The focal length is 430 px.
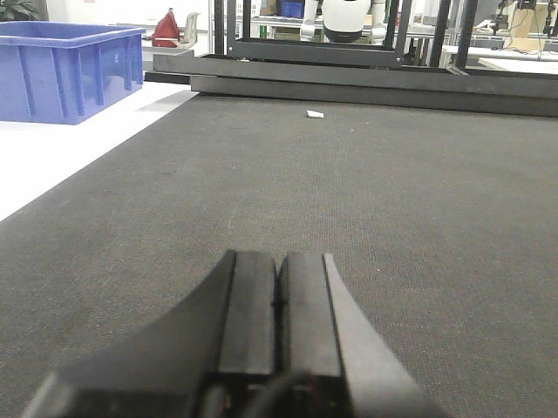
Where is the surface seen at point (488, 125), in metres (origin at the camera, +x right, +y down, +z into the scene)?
(0.440, -0.128, 0.868)

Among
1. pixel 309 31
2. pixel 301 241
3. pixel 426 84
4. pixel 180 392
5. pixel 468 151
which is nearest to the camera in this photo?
pixel 180 392

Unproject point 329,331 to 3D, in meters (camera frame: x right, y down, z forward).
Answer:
(0.012, 0.028, 0.085)

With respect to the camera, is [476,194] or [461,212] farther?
[476,194]

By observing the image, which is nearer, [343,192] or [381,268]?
[381,268]

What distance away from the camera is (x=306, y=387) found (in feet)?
0.219

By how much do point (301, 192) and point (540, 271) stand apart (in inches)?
9.97

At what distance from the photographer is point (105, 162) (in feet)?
1.977

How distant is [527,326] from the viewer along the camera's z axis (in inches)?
12.41

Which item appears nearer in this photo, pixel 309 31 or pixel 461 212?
pixel 461 212

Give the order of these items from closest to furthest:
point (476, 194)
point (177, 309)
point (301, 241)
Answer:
point (177, 309)
point (301, 241)
point (476, 194)

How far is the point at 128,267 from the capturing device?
1.184 ft

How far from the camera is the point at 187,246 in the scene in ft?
1.296

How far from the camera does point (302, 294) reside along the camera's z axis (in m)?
0.097

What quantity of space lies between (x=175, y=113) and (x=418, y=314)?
0.678 metres

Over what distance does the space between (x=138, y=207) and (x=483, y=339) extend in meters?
0.347

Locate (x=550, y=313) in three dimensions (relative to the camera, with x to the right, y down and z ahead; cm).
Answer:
(21.5, 9.5, 33.1)

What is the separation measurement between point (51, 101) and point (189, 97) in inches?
13.57

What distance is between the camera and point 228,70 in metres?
1.011

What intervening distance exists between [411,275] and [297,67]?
71.3cm

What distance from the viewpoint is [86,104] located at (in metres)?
0.920

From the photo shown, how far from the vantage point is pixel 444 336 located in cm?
30.1

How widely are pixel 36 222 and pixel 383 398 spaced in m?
0.445
